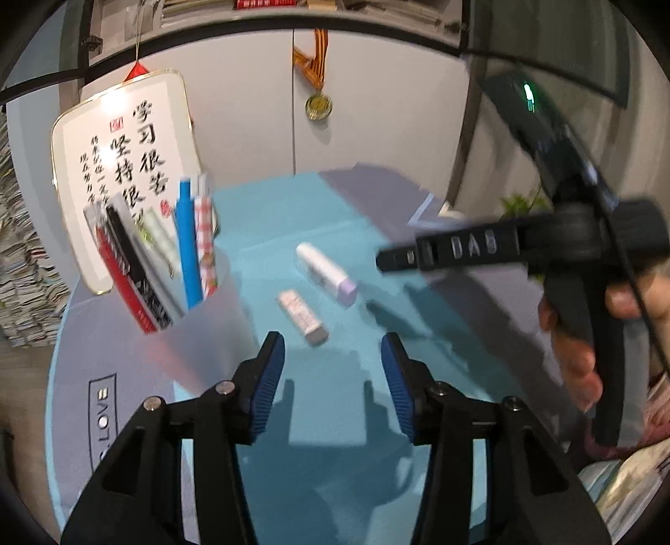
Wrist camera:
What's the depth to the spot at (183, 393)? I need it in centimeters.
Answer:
The depth is 15.3 cm.
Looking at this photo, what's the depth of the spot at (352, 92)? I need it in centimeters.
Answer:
It's 50.8 cm away.
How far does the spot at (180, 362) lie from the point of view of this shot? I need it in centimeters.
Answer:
It's roughly 10.7 cm from the lens.
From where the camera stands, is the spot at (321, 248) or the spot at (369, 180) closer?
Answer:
Pretty sure it's the spot at (321, 248).
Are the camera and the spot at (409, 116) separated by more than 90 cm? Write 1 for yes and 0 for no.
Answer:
0
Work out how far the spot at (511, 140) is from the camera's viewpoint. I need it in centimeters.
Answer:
About 58.4 cm.
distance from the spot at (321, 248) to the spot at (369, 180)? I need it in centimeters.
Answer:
It comes to 21.9 cm.
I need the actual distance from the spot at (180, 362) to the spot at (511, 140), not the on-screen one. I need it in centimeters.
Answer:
It's about 91.3 cm.
